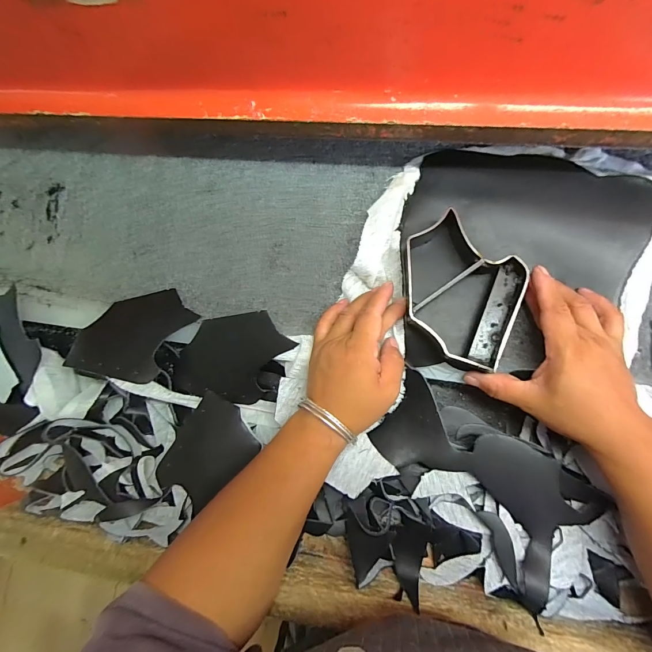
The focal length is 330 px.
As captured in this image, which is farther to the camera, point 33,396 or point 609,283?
point 33,396

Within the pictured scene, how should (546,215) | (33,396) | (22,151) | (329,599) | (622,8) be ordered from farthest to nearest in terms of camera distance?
(22,151) → (33,396) → (546,215) → (329,599) → (622,8)

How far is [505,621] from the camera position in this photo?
0.925ft

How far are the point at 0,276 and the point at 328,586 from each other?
50.9cm

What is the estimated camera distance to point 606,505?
29.8 cm

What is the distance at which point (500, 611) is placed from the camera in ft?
0.95

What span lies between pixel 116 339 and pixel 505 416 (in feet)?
1.39

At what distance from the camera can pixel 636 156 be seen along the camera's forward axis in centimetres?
33.0

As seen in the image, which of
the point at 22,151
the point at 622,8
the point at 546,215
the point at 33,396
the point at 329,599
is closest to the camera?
the point at 622,8

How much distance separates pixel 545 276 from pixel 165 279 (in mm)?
385

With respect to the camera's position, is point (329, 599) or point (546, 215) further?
point (546, 215)

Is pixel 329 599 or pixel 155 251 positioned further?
pixel 155 251

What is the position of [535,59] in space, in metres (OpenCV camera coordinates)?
(0.155, -0.197, 0.247)

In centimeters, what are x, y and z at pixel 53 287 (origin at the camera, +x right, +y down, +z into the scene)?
(-32.6, -4.6, 39.9)

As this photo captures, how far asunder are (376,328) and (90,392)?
0.34 m

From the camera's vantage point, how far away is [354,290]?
344mm

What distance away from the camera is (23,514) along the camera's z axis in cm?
34.2

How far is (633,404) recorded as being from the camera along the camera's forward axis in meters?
0.26

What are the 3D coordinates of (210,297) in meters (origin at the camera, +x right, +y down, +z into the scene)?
(-0.130, -0.032, 0.374)

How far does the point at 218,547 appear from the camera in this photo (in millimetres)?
249

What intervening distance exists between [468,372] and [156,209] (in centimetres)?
38.9

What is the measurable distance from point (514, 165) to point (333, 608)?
1.505 feet

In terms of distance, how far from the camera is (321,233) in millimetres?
366
